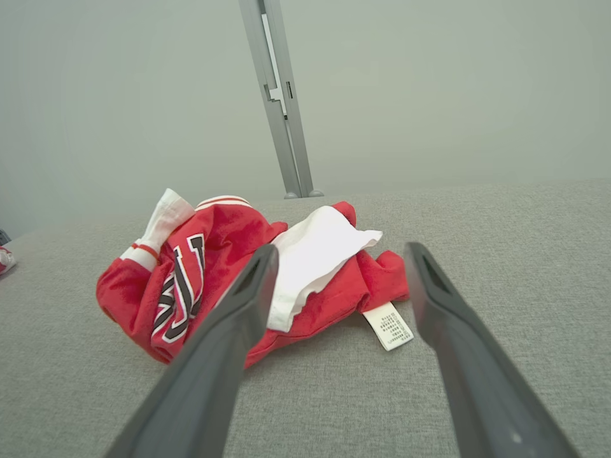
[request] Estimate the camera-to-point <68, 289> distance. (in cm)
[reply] 35.6
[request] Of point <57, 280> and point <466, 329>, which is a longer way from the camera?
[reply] point <57, 280>
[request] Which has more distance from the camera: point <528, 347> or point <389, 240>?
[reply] point <389, 240>
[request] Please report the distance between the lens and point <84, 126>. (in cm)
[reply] 81.1
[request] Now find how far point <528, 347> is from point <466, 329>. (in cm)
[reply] 17.4
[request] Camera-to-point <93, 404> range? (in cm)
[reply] 22.7
